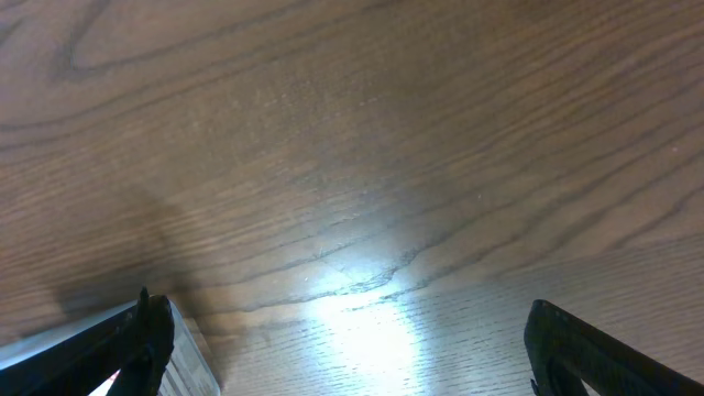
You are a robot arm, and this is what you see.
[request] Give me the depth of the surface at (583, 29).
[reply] 205 millimetres from the camera.
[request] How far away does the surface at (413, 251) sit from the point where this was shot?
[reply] It's about 253 millimetres away.
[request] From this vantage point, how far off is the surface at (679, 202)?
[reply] Close to 219 millimetres.
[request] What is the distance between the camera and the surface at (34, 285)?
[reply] Roughly 314 millimetres from the viewpoint.
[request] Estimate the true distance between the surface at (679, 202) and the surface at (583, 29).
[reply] About 123 millimetres, straight-line.
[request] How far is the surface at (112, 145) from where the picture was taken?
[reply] The surface at (112, 145) sits about 268 millimetres away.
